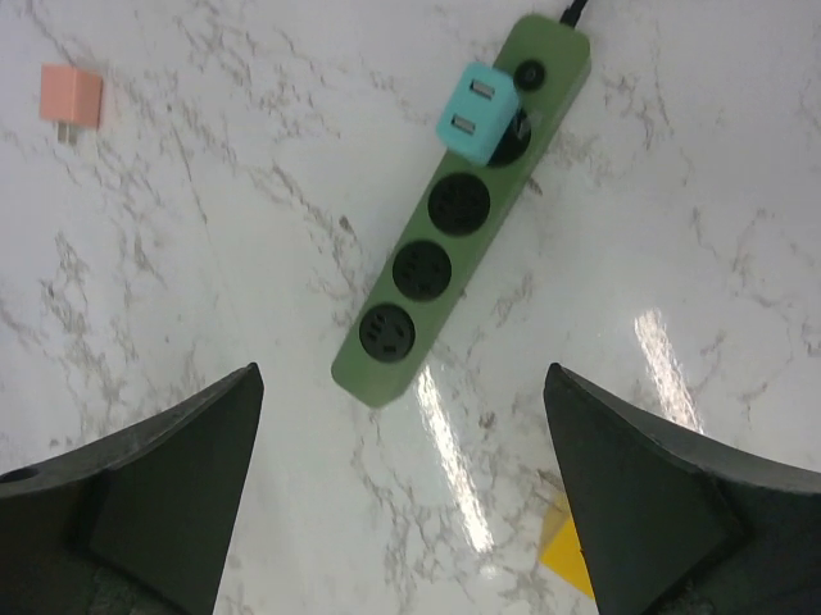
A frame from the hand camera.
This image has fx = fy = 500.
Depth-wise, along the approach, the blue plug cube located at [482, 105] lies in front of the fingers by 0.146 m.
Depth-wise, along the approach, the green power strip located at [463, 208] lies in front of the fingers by 0.152 m.
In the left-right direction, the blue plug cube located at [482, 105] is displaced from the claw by 0.038 m right.
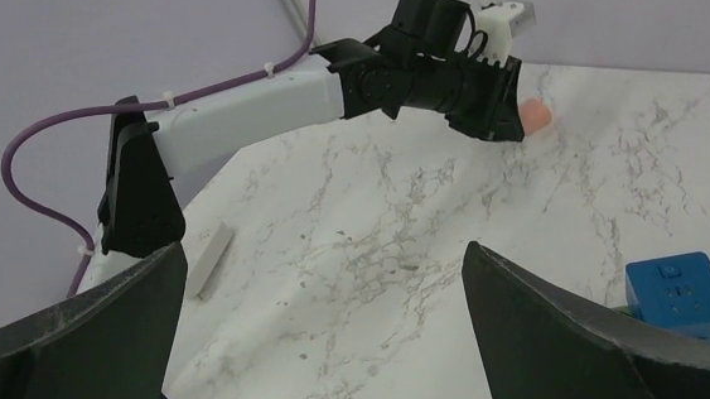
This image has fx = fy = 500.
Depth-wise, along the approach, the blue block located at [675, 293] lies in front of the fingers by 0.102 m.
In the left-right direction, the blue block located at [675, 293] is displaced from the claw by 0.273 m right.
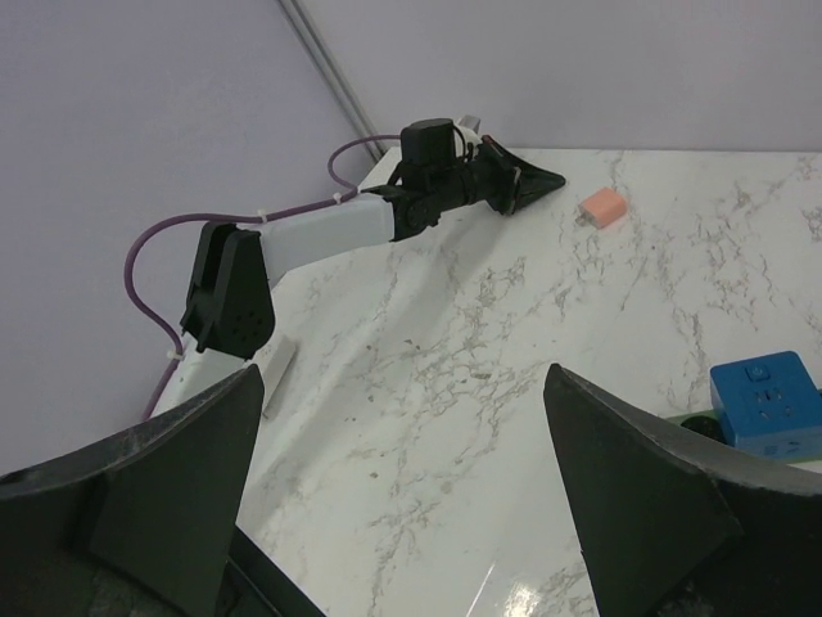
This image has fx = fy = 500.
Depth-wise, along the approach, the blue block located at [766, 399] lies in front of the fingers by 0.100 m.
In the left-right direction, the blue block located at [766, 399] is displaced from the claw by 0.260 m right.
